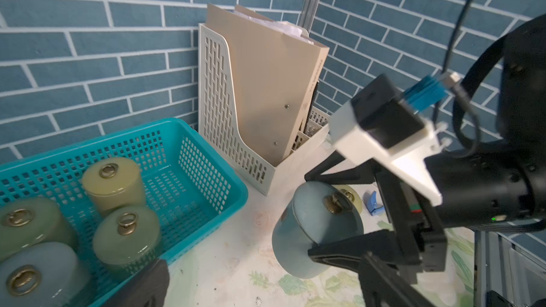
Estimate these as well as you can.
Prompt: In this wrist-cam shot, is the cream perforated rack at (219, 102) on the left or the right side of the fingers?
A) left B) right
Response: A)

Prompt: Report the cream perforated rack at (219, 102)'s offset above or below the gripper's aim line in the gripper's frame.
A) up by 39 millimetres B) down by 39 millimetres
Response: B)

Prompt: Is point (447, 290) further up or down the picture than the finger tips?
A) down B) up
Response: A)

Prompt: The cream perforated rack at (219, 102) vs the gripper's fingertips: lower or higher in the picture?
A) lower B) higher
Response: B)

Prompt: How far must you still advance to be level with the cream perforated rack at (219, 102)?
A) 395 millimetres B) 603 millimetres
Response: A)

